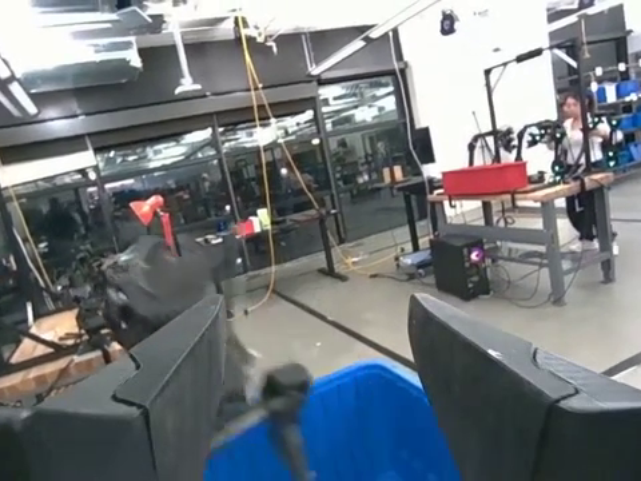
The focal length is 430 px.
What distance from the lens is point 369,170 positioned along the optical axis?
581.1 centimetres

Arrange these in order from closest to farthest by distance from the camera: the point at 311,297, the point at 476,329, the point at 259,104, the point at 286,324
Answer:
the point at 476,329, the point at 286,324, the point at 311,297, the point at 259,104

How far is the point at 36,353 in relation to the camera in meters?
1.756

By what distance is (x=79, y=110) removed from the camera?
481.1 cm

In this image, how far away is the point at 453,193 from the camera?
385.1 centimetres

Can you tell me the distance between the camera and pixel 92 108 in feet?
15.927

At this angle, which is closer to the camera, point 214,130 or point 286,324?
point 286,324

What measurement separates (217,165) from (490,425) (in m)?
5.426

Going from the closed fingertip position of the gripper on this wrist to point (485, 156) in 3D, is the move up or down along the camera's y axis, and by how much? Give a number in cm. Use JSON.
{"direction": "up", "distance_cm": 78.7}

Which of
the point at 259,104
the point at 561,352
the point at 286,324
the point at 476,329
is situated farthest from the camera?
the point at 259,104

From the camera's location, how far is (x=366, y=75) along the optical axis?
574.8 centimetres

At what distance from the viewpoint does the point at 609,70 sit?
622.0 cm

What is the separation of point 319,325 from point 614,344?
213.4cm

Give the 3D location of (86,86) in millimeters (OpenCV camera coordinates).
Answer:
(-2679, -1765, 4734)

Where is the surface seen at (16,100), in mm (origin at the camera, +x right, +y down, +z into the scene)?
(-2413, -1110, 3237)

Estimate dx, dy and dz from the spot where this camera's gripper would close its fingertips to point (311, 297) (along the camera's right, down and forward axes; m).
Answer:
(-0.105, 0.593, 4.609)

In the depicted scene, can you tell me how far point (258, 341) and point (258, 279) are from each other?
160.4 centimetres

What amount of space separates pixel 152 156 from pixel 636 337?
188.40 inches

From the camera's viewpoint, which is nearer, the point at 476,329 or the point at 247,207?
the point at 476,329

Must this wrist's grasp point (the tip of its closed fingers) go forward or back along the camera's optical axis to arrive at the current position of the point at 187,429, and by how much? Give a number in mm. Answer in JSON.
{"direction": "back", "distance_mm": 40}

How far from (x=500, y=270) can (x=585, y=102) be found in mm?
1493

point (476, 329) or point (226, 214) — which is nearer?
point (476, 329)

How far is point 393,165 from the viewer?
486.4 cm

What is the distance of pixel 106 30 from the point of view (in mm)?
3438

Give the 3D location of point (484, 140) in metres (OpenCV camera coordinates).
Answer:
(1.495, -0.916, 4.110)

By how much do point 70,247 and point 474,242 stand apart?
4.257m

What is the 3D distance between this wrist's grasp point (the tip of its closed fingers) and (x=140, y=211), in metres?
2.026
